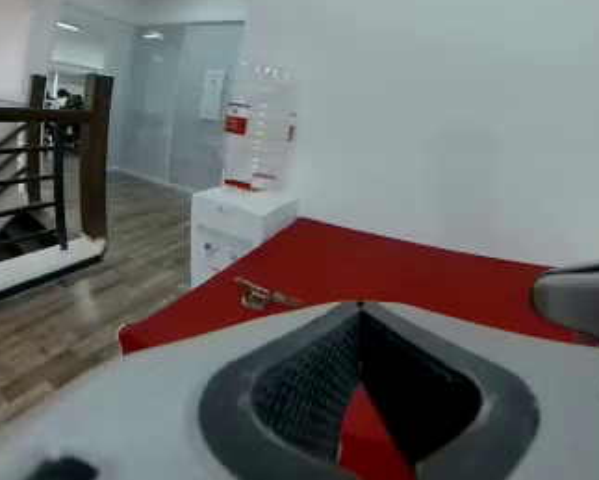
<question>Looking at this photo, what's the depth of pixel 101,214, in meters?</question>
<answer>2.02 m</answer>
<question>Could you estimate how far pixel 293,75 is from the camera, in meters?</question>
<answer>0.86 m</answer>
<question>Compute the depth of pixel 190,304 in camera coordinates. (Unit: meters)</question>
<answer>0.60 m</answer>
<question>Please report the distance between the lens and pixel 136,202. (Unit: meters)</question>
<answer>3.34 m</answer>
<question>Give me the depth of pixel 191,184. (Unit: meters)</question>
<answer>4.10 m</answer>
<question>How far is pixel 221,113 from where the picture was taken, in meters?</question>
<answer>3.57 m</answer>
<question>I'd like the distance from the camera to pixel 119,191. (Unit: meters)</question>
<answer>3.65 m</answer>
